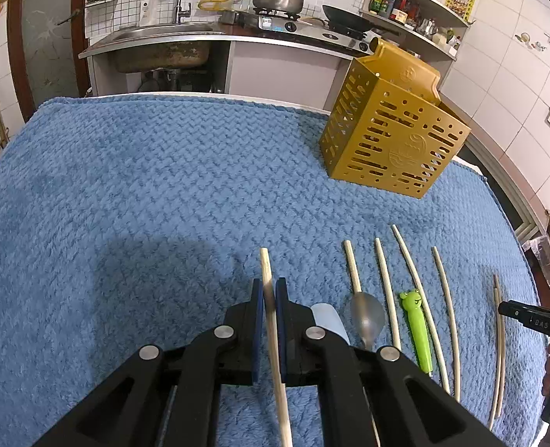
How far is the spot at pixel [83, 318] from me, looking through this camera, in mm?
The spot at pixel [83, 318] sits about 122 mm away.
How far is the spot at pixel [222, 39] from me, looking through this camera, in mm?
The spot at pixel [222, 39] sits about 702 mm away.
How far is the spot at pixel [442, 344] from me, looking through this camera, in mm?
The spot at pixel [442, 344] sits about 172 mm away.
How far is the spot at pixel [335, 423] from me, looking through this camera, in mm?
The spot at pixel [335, 423] sits about 41 mm away.
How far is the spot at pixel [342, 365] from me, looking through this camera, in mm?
The spot at pixel [342, 365] sits about 61 mm away.
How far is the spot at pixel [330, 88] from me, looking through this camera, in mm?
The spot at pixel [330, 88] sits about 1111 mm away.
